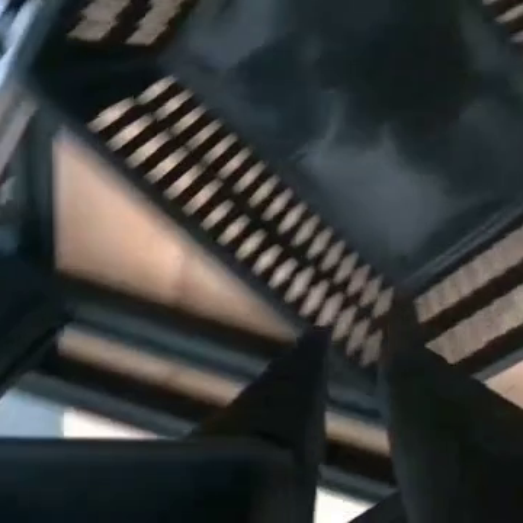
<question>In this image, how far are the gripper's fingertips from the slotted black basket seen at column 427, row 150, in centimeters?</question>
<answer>Around 8.8 cm</answer>
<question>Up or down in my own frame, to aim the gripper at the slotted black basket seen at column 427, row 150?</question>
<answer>Up</answer>
